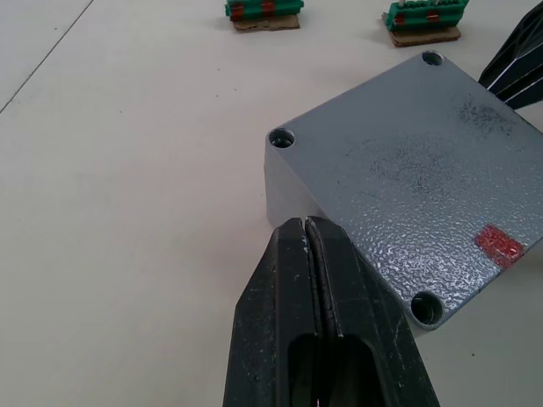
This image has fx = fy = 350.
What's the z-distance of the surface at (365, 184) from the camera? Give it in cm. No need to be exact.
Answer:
10 cm
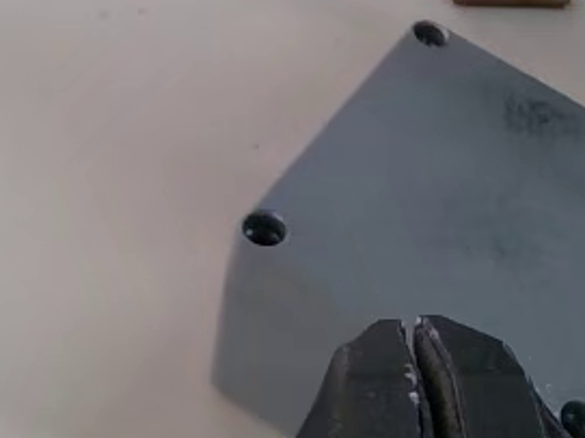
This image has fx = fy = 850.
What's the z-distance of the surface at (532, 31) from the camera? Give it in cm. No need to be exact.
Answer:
29 cm
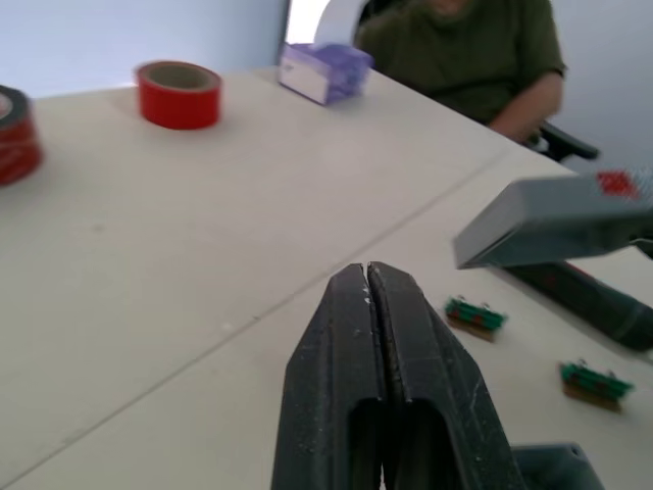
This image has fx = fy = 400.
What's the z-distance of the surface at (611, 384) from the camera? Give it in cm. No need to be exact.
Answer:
30 cm
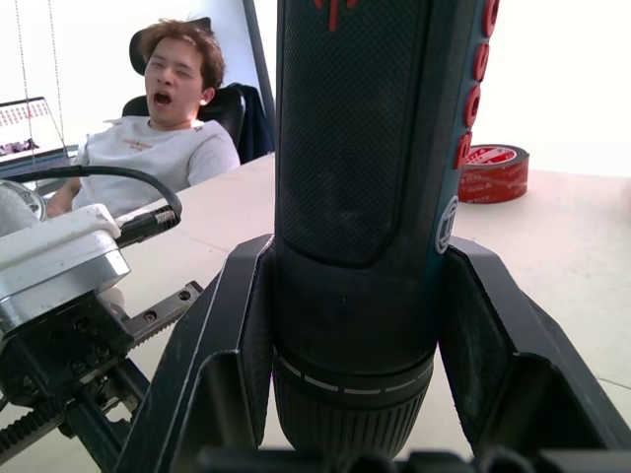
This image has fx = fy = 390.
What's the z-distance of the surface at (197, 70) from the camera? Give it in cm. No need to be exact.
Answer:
95 cm
